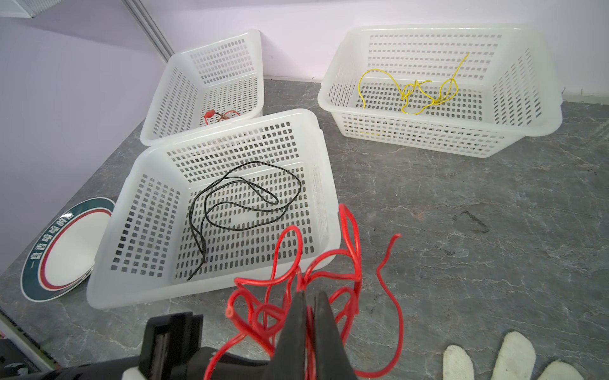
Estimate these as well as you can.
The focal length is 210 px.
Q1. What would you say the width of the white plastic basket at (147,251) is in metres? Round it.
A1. Close to 0.35 m.

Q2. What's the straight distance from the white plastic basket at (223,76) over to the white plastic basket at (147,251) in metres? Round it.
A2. It comes to 0.51 m.

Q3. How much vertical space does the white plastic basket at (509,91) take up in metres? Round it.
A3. Its top is 0.11 m up.

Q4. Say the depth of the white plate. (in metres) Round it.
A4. 0.44 m from the camera.

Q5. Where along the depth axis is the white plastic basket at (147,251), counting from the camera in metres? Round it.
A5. Its depth is about 0.36 m.

